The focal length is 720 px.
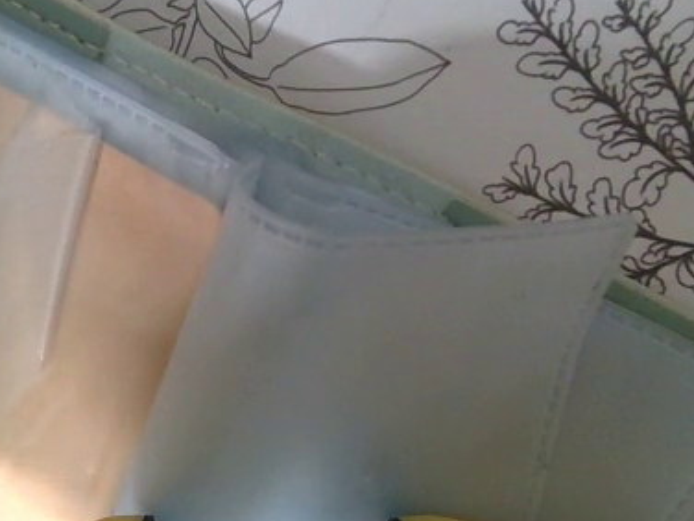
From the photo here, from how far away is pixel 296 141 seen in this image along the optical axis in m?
0.085

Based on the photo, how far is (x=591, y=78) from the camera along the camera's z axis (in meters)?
0.076

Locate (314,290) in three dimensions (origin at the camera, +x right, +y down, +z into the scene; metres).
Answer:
(-0.004, 0.003, 0.082)

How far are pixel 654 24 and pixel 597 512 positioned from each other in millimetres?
54

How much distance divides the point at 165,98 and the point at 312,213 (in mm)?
23

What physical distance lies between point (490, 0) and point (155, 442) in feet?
0.219

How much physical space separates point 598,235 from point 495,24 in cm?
2.5

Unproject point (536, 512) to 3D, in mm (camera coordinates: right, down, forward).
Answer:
(22, 30, 88)

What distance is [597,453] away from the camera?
84mm

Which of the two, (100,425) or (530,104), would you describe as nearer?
(530,104)

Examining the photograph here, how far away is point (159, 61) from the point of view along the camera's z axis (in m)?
0.086

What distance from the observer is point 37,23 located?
0.089 meters

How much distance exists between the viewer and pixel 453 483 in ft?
0.290

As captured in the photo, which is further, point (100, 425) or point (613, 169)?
point (100, 425)

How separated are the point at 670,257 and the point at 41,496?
0.092 meters

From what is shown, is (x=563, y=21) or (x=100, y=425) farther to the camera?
(x=100, y=425)

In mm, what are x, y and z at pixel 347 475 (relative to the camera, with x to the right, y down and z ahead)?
(0, 27, 89)

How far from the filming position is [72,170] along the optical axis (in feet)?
0.292

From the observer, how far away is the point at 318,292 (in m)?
0.082

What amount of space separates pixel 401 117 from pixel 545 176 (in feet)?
0.055

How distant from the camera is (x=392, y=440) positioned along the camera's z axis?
87 millimetres
